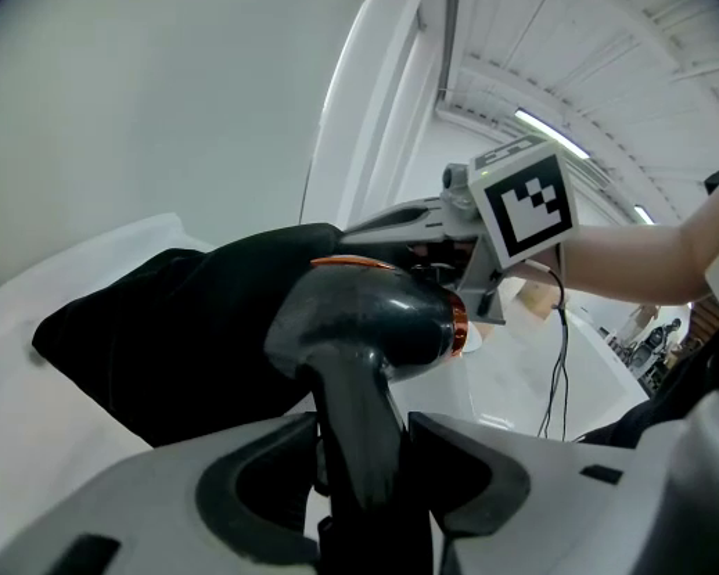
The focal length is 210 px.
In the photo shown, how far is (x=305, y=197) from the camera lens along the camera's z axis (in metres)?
1.05

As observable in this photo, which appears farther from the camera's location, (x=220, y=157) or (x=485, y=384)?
(x=485, y=384)

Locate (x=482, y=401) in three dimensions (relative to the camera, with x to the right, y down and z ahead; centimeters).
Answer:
(95.3, 85.3, 132.7)

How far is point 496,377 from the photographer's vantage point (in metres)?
1.54

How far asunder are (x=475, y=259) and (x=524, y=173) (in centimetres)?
6.3

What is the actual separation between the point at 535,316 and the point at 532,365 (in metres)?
1.24

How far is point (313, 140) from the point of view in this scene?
88.1cm

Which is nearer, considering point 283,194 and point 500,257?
point 500,257

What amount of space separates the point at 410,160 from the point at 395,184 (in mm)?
429

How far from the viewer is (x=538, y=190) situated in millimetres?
98

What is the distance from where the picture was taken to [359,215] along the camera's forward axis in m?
2.01

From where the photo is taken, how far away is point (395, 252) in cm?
16.6

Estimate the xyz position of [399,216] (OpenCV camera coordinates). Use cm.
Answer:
(3.9, -7.0, 20.3)

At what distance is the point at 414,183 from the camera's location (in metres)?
3.60

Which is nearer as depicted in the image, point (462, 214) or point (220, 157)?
point (462, 214)

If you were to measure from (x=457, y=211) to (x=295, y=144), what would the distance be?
2.879 ft

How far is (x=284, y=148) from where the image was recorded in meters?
0.71
